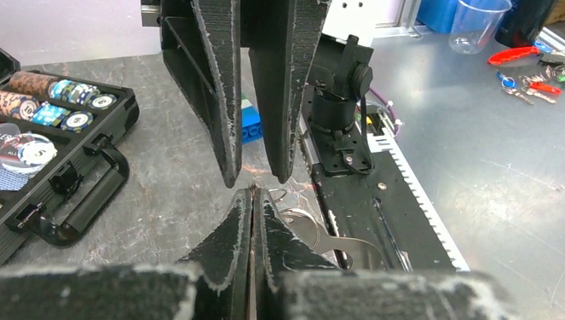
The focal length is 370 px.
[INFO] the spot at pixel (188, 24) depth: 16.0 centimetres
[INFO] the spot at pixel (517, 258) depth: 41.8 centimetres
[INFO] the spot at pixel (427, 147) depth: 53.7 centimetres
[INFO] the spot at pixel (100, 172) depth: 45.9 centimetres
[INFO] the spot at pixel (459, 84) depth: 65.0 centimetres
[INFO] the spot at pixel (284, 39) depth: 14.4 centimetres
